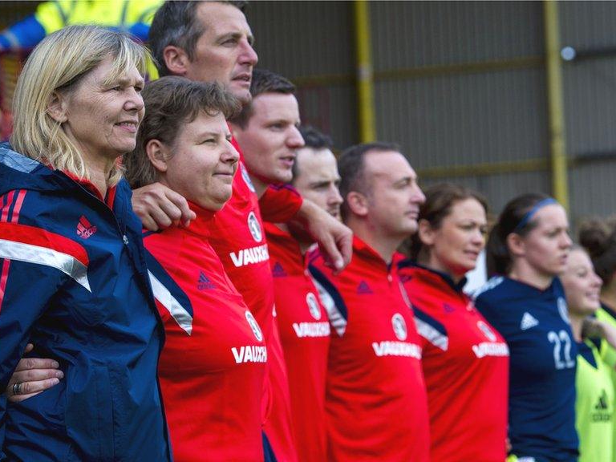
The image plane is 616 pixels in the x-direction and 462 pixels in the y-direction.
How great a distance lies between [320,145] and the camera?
891 cm

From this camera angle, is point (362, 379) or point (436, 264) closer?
point (362, 379)

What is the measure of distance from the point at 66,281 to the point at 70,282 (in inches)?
0.7

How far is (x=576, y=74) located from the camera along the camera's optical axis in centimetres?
3716

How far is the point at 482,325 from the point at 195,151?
3.58 metres

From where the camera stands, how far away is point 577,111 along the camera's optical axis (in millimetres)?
37128

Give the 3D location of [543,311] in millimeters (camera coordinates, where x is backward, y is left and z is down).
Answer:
(-10087, -1094, 375)

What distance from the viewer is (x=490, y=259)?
10.9m

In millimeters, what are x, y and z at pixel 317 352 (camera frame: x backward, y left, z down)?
(-7789, -33, 436)

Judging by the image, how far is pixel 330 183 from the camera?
28.7 ft

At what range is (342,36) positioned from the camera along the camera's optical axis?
126ft

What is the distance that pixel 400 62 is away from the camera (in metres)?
38.5

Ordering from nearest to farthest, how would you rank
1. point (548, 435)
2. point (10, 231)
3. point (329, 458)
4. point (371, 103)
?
point (10, 231) → point (329, 458) → point (548, 435) → point (371, 103)

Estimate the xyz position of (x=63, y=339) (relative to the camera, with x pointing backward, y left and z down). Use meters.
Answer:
(-4.66, 0.52, 0.23)

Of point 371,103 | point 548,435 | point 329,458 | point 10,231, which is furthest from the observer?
point 371,103

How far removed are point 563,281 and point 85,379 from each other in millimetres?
6584

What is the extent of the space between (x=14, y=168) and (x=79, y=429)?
0.59 metres

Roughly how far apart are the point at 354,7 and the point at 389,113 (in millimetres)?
1970

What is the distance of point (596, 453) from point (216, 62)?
4.02 metres

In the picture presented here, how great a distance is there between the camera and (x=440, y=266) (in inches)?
387

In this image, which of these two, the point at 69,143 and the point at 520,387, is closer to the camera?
the point at 69,143

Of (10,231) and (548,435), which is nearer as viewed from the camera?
(10,231)

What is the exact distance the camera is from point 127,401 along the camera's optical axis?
4.62 metres
